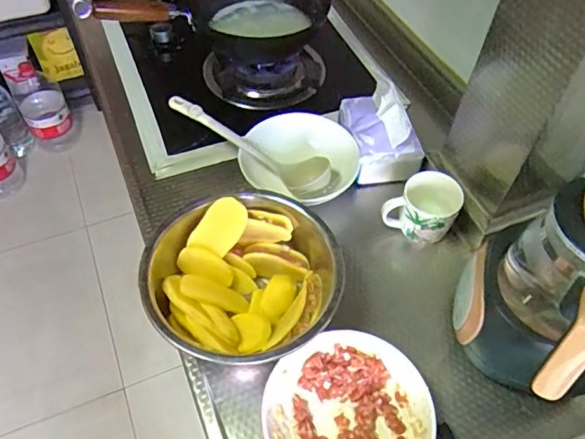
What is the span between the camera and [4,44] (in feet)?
5.45

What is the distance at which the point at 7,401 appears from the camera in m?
1.29

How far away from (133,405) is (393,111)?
3.448ft

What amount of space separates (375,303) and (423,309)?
0.06 metres

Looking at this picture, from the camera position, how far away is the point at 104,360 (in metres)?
1.41

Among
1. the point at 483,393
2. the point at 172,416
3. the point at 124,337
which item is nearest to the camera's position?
the point at 483,393

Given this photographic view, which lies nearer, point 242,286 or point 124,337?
point 242,286

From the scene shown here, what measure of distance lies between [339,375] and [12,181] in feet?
5.25

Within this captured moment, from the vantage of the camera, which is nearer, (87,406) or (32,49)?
(87,406)

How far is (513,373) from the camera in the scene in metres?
0.56

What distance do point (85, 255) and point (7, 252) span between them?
0.886 feet

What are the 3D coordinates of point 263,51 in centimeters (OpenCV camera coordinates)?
(-4.7, -27.4, 82.3)

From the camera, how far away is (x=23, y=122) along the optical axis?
1.76 meters

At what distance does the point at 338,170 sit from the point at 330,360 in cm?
30.5

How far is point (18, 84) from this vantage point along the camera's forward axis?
172.6cm

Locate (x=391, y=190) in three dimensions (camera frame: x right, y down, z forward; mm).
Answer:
(153, -46, 780)

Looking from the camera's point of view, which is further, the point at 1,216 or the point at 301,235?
the point at 1,216

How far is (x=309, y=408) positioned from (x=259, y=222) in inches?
9.10

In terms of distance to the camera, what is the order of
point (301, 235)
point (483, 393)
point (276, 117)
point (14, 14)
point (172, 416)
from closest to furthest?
point (483, 393) < point (301, 235) < point (276, 117) < point (172, 416) < point (14, 14)

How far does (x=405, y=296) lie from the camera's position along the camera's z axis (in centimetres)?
69.4

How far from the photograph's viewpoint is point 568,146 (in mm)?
626

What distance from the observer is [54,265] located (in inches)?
62.94

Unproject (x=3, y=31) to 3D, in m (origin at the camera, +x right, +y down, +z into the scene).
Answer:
(-0.936, -0.609, 1.629)
